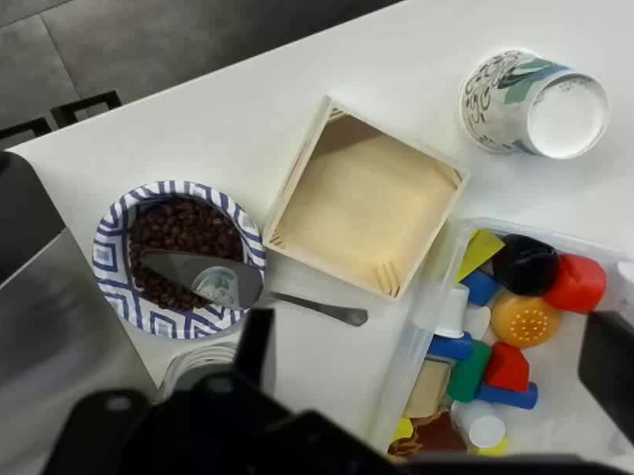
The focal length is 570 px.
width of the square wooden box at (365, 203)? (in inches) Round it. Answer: It's about 6in across.
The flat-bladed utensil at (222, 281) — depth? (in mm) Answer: Somewhere near 530mm.
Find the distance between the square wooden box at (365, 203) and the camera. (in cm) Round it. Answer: The square wooden box at (365, 203) sits about 53cm away.
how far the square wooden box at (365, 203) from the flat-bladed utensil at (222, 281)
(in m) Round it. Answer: Roughly 0.15m in a straight line.
